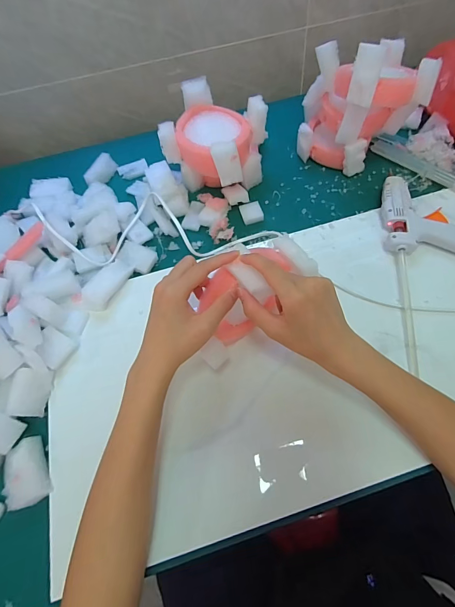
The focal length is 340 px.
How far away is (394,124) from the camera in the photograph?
448mm

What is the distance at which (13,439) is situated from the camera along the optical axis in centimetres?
38.1

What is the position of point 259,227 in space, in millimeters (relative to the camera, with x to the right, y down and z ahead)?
(46, -109, 476)

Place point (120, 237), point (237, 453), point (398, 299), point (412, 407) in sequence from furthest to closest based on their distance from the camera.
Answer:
1. point (120, 237)
2. point (398, 299)
3. point (237, 453)
4. point (412, 407)

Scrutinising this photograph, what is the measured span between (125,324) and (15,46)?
1.636ft

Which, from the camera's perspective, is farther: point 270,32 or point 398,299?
point 270,32

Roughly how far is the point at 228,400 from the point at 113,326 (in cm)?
17.5

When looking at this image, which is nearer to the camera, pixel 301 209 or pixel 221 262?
pixel 221 262

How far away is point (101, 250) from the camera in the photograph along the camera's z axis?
0.474m

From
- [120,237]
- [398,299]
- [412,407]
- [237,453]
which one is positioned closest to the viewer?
[412,407]

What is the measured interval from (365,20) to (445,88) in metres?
0.286

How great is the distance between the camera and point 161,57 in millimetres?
593

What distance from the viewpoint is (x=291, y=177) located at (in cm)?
51.3

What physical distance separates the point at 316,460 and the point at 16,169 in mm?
655

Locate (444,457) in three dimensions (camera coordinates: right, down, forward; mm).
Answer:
(192, 134, 305)

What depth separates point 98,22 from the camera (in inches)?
20.88

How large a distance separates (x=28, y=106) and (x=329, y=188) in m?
0.569

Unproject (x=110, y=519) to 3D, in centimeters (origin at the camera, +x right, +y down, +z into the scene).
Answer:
(-9.1, 16.8, 29.6)

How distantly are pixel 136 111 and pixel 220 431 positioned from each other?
62.6 cm

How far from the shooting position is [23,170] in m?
0.620

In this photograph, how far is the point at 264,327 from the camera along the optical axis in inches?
12.17

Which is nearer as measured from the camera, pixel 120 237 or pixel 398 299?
pixel 398 299

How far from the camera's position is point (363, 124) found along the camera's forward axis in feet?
1.396
